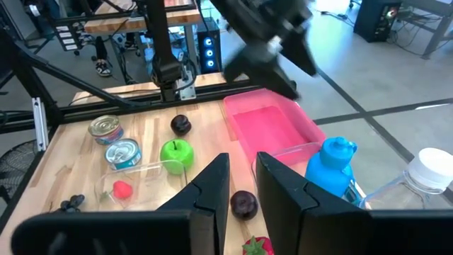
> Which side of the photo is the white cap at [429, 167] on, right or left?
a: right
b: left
a
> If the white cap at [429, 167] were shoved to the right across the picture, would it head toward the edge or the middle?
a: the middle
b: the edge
b
